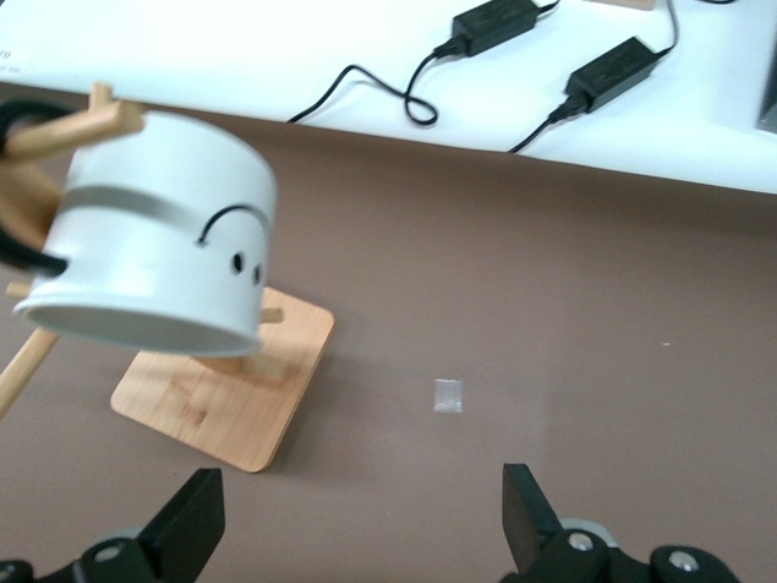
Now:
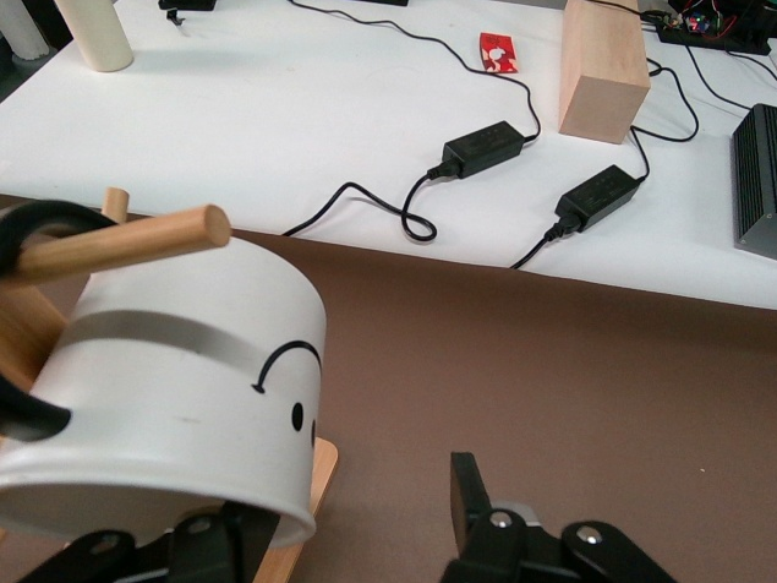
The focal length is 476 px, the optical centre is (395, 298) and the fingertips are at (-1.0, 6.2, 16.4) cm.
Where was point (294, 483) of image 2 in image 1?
[235, 311]
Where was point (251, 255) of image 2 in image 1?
[194, 137]
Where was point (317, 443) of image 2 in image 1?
[316, 310]
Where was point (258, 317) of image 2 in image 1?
[200, 187]
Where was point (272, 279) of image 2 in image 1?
[212, 156]
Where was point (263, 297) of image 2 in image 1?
[206, 170]
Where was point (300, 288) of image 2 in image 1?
[240, 162]
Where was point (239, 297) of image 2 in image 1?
[182, 171]
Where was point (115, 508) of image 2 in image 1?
[117, 324]
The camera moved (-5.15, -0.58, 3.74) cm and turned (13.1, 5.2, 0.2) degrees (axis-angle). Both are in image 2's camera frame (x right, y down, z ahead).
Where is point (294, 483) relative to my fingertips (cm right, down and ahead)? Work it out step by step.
In image 1: (235, 311)
Lens distortion: small
With the camera's turn undone = (235, 311) rotated by (-13.1, -5.2, -0.2) degrees = (179, 426)
Parallax in x = 179 - 294 = -115 px
Pixels from centre = 179 - 395 = -216 px
Depth = (focal length × move right - pixels from centre × move ahead) / parallax = (476 × (-5.15) - (-216) × 3.74) / (-115) = (-2451.4 - (-807.84)) / (-115) = -1643.56 / (-115) = 14.3 cm
Right of the camera = (x - centre x) × depth / focal length = (294 - 395) × 14.3 / 476 = -3.0 cm
Down from the camera = (y - centre y) × depth / focal length = (483 - 298) × 14.3 / 476 = 5.6 cm
From the fingertips = (right, down, depth) - fingertips = (-3.0, 5.6, 14.3) - (-1.0, 6.2, 16.4) = (-2.0, -0.6, -2.1) cm
If I closed now, would that point be between the fingertips? yes
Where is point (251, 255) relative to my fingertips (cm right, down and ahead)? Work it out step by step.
In image 1: (194, 137)
Lens distortion: small
With the camera's turn undone = (194, 137) rotated by (-13.1, -5.2, -0.2) degrees = (152, 248)
Parallax in x = 152 - 251 = -99 px
Pixels from centre = 152 - 395 = -243 px
Depth = (focal length × move right - pixels from centre × move ahead) / parallax = (476 × (-5.15) - (-243) × 3.74) / (-99) = (-2451.4 - (-908.82)) / (-99) = -1542.58 / (-99) = 15.6 cm
Right of the camera = (x - centre x) × depth / focal length = (251 - 395) × 15.6 / 476 = -4.7 cm
Down from the camera = (y - centre y) × depth / focal length = (255 - 298) × 15.6 / 476 = -1.4 cm
From the fingertips = (right, down, depth) - fingertips = (-4.7, -1.4, 15.6) - (-1.0, 6.2, 16.4) = (-3.7, -7.6, -0.8) cm
If I closed now, would that point be between the fingertips? no
